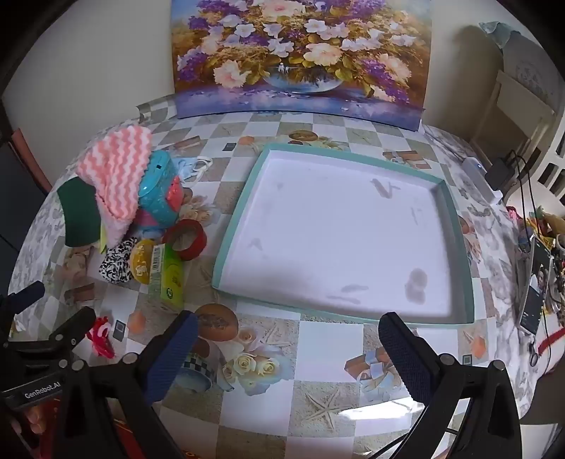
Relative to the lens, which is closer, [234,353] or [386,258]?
[234,353]

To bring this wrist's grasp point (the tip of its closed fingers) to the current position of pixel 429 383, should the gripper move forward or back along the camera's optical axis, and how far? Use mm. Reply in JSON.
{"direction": "back", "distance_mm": 75}

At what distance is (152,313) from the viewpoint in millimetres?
209

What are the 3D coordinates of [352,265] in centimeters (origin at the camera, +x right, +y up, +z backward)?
(7.3, -1.9, -23.4)

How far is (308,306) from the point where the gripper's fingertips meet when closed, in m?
0.089

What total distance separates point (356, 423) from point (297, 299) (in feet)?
0.484

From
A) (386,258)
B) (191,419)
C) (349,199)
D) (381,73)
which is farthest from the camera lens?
(381,73)

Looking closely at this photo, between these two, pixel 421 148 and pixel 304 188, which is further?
pixel 421 148

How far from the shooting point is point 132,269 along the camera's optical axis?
19.4 cm

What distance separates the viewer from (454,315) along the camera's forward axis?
0.649 feet

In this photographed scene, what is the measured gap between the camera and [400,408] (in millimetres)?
155

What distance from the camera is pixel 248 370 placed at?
0.603ft

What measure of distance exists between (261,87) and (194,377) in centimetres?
52.0

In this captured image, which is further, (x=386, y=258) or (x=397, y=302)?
(x=386, y=258)

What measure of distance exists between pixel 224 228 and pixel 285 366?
17.4 cm

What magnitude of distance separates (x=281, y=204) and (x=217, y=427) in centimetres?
27.1

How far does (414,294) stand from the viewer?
21.4 centimetres

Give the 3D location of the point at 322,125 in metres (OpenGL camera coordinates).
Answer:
(0.071, 0.246, -0.379)

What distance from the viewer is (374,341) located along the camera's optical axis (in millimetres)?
194

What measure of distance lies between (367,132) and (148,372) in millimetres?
467

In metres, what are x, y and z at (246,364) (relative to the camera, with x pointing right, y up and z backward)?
(-0.039, -0.112, -0.187)

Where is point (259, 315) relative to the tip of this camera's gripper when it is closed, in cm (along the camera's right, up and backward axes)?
(-2.8, -3.1, -8.2)

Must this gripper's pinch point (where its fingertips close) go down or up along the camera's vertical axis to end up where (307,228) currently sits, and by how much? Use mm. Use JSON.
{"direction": "up", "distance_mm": 60}

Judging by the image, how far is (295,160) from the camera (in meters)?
0.315

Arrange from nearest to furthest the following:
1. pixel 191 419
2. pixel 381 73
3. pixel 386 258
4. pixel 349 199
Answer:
pixel 191 419 → pixel 386 258 → pixel 349 199 → pixel 381 73

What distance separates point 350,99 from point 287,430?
55.6cm

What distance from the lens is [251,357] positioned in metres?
0.190
